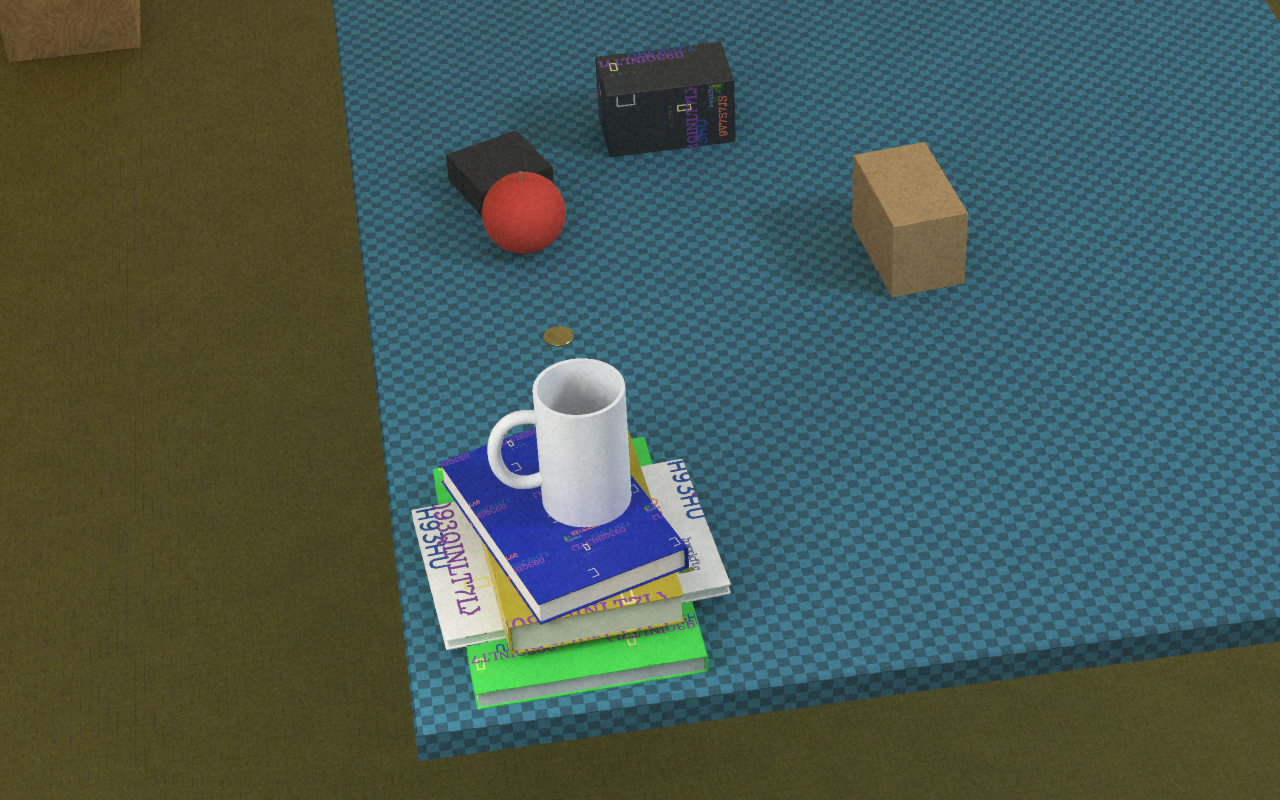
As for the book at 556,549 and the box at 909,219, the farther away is the box.
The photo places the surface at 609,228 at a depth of two hundred thirty centimetres.
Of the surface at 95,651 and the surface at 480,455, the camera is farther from the surface at 95,651.
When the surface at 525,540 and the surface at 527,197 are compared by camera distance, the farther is the surface at 527,197.
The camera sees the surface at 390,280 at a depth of two hundred twenty-six centimetres.
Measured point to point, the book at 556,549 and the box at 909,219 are forty-eight centimetres apart.
